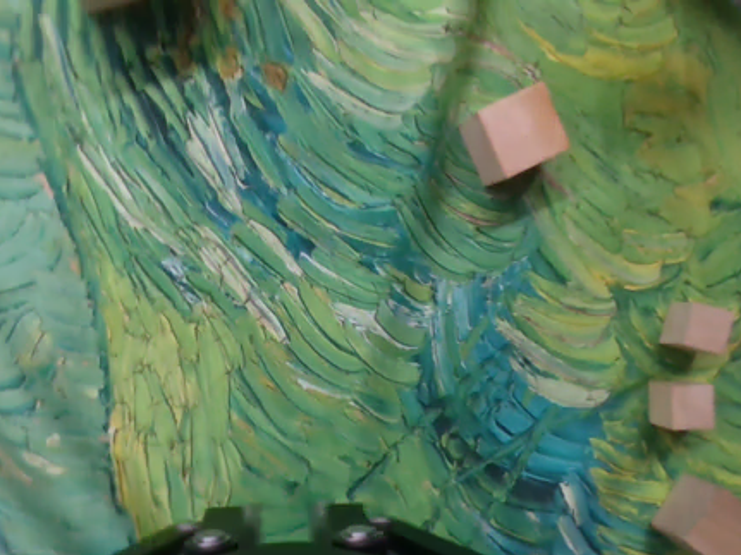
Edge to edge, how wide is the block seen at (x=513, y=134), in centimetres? roughly 3.8 centimetres
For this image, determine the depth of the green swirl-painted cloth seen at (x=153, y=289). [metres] roughly 0.342 metres
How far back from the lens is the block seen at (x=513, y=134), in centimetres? roughly 32.5 centimetres
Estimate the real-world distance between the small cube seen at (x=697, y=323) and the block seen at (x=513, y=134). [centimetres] roughly 11.8 centimetres
